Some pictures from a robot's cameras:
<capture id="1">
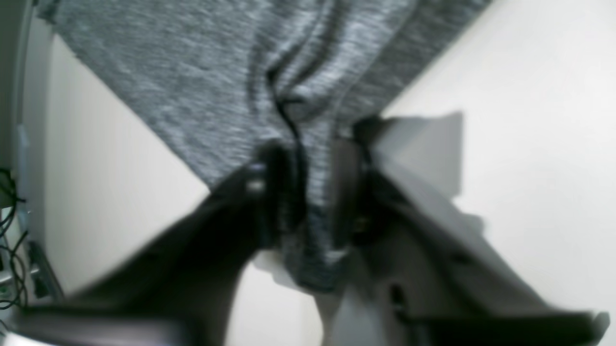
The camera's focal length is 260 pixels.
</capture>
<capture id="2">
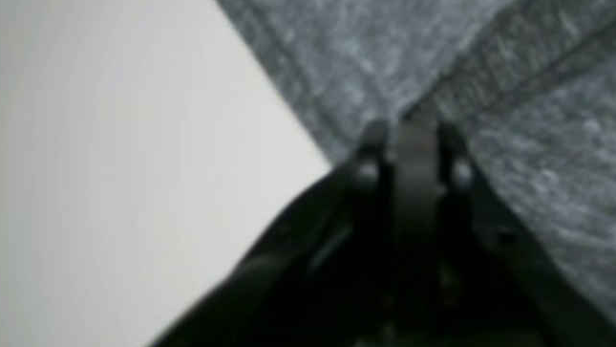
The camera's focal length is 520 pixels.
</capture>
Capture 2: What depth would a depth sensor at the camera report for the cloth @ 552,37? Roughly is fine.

About 0.12 metres

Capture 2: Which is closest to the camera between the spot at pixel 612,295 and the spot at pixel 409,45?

The spot at pixel 612,295

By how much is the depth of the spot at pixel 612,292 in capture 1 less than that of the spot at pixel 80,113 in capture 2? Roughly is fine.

0.16 metres

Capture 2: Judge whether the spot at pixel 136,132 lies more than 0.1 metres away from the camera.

Yes

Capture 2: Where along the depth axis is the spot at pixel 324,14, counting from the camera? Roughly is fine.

About 0.17 metres

